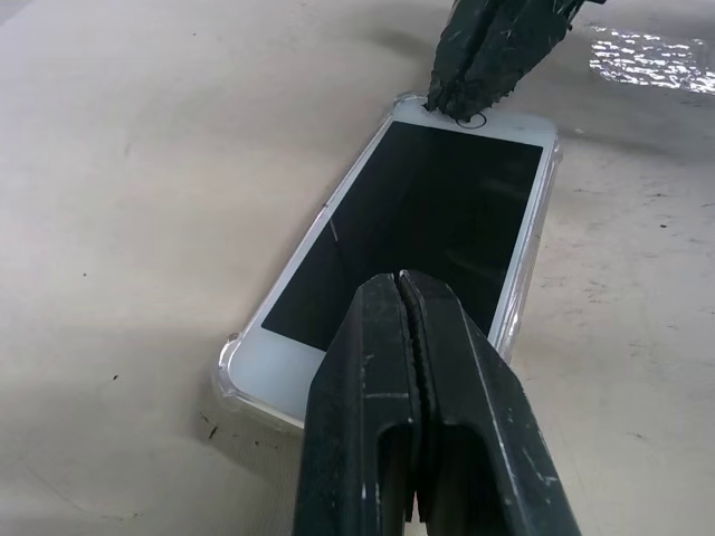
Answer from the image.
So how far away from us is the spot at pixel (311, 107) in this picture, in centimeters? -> ~16.3 cm.
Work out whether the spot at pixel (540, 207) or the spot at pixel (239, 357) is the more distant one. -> The spot at pixel (540, 207).
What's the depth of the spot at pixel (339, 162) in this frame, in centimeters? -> ~14.6 cm.
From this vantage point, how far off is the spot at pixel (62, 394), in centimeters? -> ~10.0 cm.
